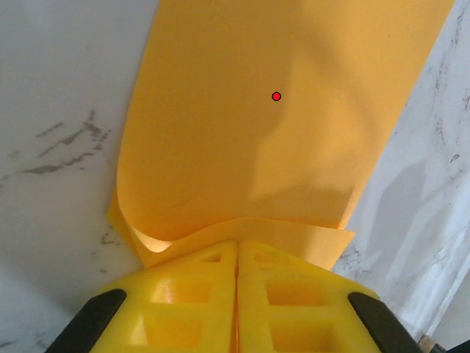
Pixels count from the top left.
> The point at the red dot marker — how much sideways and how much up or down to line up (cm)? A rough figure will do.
right: 1, up: 5
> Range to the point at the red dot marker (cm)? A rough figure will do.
8
